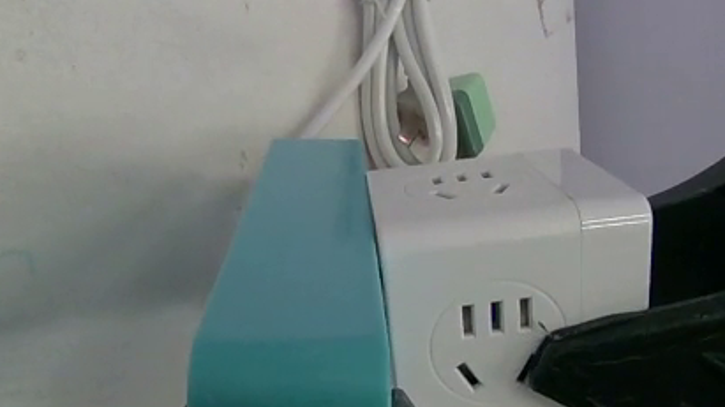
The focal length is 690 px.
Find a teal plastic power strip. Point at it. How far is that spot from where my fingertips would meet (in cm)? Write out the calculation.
Where the fingertips would meet: pixel (306, 397), depth ≈ 14.8 cm
Teal plastic power strip: pixel (291, 367), depth ≈ 10.4 cm
Ahead = object depth - fingertip depth = 10.4 - 14.8 = -4.4 cm
Right of the fingertips ≈ 0.0 cm
Down from the fingertips ≈ -1.2 cm
Total distance = sqrt(ahead^2 + right^2 + down^2) = sqrt((-4.4)^2 + 0.0^2 + (-1.2)^2) = 4.6 cm
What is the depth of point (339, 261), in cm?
13.4
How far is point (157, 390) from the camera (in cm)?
24.3
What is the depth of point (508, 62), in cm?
50.8
